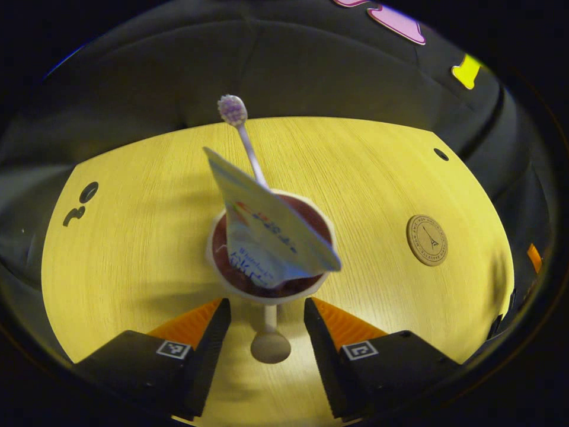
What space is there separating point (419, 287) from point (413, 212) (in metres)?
0.135

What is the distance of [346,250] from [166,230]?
8.88 inches

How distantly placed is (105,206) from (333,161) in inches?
15.51

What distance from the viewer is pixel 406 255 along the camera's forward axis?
0.218 metres

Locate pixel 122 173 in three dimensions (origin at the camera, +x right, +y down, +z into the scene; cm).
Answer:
(-29.2, -8.6, 24.5)

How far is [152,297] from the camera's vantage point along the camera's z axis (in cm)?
15.6

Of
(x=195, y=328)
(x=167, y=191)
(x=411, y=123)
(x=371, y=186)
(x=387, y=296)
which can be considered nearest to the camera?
(x=195, y=328)

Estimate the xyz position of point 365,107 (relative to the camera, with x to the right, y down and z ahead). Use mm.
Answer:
(188, -270, 339)

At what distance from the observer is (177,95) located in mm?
216

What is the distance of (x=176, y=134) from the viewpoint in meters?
0.306

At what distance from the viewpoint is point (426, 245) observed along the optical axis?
0.742 feet

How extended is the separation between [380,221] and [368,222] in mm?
20

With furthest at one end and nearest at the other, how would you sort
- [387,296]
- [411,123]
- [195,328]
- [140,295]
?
[411,123] → [387,296] → [140,295] → [195,328]

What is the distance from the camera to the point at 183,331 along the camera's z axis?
0.079 m

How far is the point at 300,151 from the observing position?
0.304 meters

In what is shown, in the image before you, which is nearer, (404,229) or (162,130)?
(404,229)

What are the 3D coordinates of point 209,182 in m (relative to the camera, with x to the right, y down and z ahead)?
(-0.106, -0.051, 0.253)

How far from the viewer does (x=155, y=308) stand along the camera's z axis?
0.495 ft

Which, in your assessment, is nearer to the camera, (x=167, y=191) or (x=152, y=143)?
(x=167, y=191)

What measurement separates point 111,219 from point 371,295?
0.376 meters

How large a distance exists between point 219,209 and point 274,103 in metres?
0.247

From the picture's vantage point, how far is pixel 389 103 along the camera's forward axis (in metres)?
0.328
